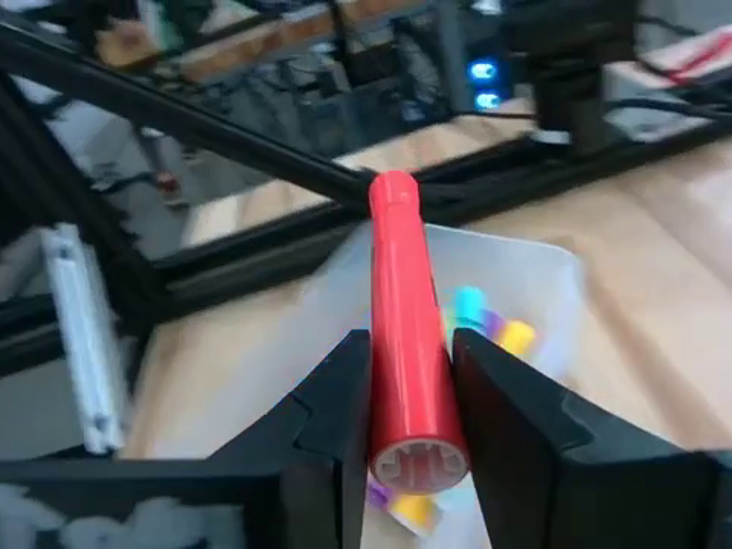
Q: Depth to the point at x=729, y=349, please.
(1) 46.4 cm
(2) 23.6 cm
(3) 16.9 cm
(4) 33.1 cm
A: 2
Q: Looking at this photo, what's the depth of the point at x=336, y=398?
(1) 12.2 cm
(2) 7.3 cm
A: 2
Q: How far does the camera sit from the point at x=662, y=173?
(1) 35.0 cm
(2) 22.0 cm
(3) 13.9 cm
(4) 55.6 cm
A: 1
